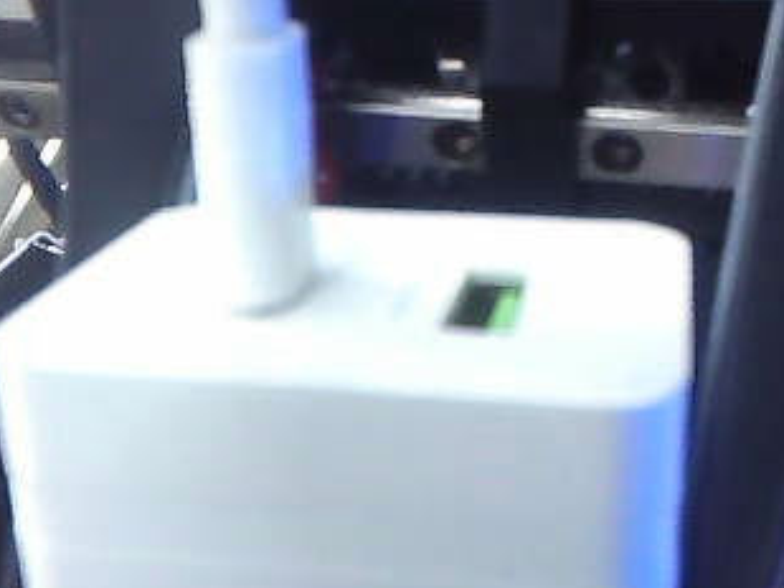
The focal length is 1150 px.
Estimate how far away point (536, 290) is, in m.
0.078
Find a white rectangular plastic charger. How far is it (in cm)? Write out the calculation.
Position in the image: (348, 543)
Edge pixels: (16, 528), (676, 528)
Apparent size = 676 − 16 = 660 px
Physical size ≈ 4.2 cm
Distance = focal length × physical size ÷ apparent size = 1150 × 4.2 ÷ 660 = 7.3 cm
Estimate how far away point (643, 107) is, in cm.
14.1
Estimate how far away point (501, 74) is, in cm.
13.2
